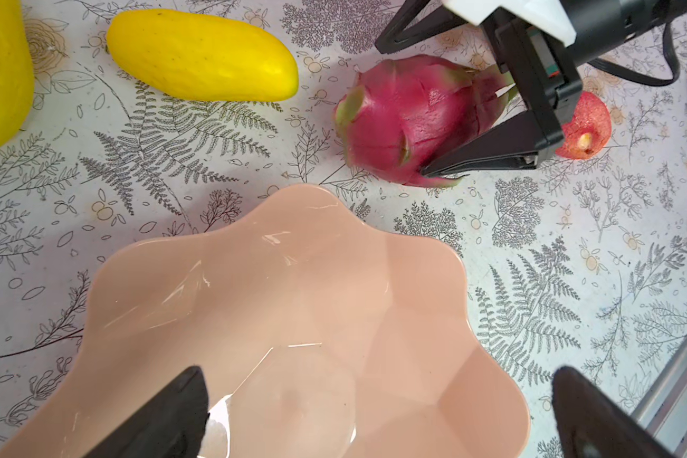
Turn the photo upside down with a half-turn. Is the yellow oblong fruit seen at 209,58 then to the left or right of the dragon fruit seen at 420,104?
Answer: right
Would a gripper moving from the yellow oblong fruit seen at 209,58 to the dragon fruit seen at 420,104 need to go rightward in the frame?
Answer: yes
